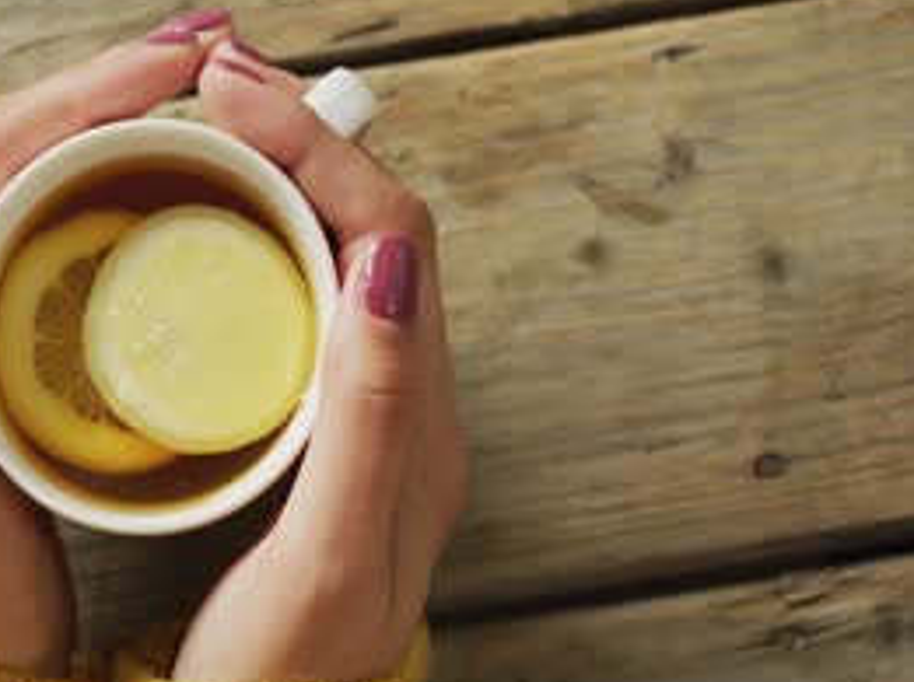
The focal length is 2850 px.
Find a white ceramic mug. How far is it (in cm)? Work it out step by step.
Pixel: (257, 190)
Opposite edges: (36, 501), (337, 71)
Size in the image = sqrt((337 - 36)**2 + (501 - 71)**2) = 525 px
Physical size ~ 12.0 cm
Distance from the camera = focal length * physical size / size in the image = 2850 * 12.0 / 525 = 65.1 cm
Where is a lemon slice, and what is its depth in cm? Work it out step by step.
Pixel: (61, 347)
Opposite edges: (47, 229), (82, 466)
Size in the image = sqrt((82 - 47)**2 + (466 - 229)**2) = 240 px
Physical size ~ 5.6 cm
Distance from the camera = focal length * physical size / size in the image = 2850 * 5.6 / 240 = 66.5 cm
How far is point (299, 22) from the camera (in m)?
0.747
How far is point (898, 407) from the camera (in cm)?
73.8
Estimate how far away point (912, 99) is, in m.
0.747
